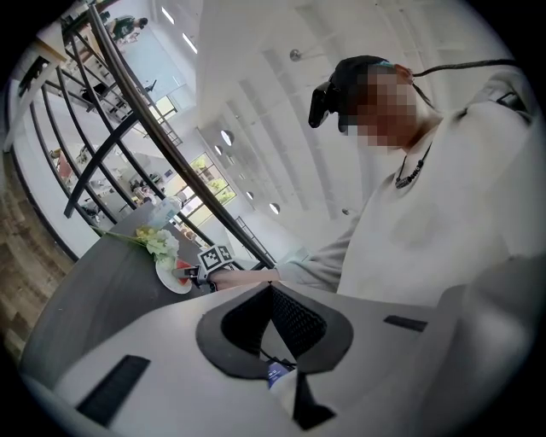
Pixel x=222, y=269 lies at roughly 0.36 m from the camera.
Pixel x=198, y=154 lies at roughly 6.20 m from the camera.
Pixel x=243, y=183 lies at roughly 7.46 m from the camera.
